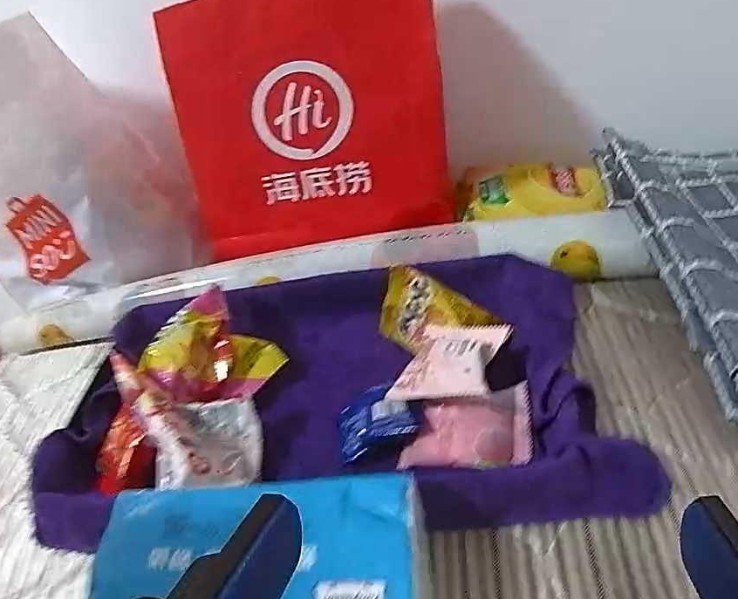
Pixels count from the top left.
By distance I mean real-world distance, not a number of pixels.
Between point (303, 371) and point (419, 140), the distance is 20.1cm.
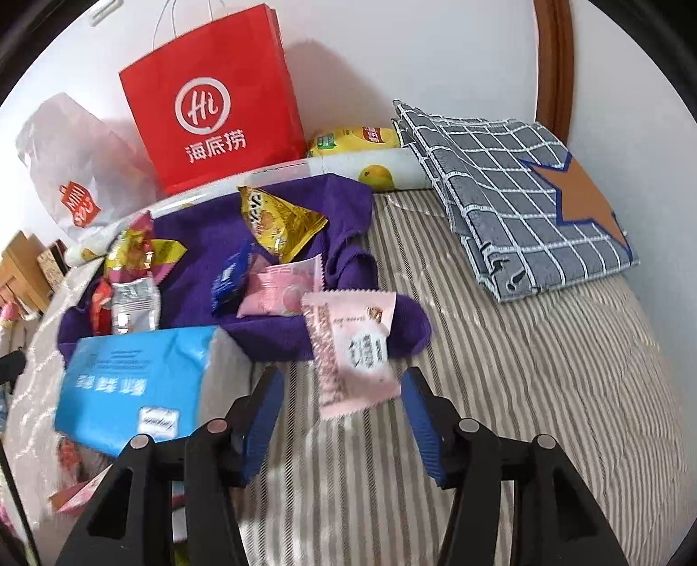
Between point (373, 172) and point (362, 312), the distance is 21.6cm.
